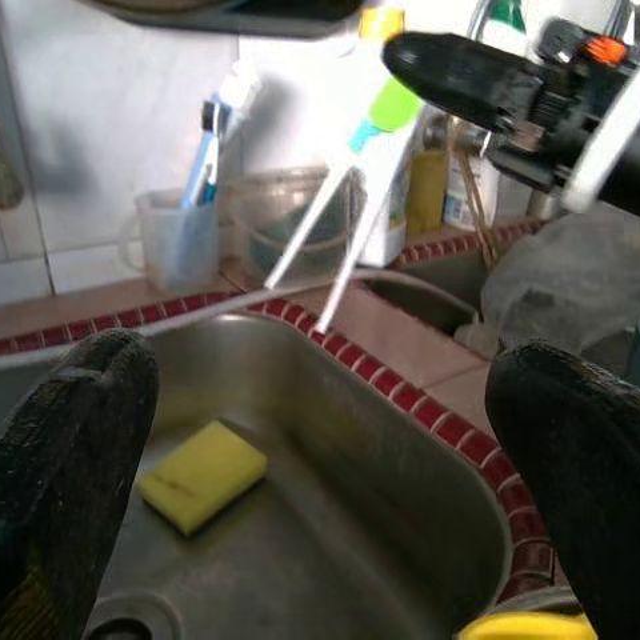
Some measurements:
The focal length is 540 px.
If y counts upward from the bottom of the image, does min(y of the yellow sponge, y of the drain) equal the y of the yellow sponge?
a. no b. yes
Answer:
a.
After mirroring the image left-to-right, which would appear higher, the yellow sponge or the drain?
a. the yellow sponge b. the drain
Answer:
a.
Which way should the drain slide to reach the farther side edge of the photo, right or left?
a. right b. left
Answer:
a.
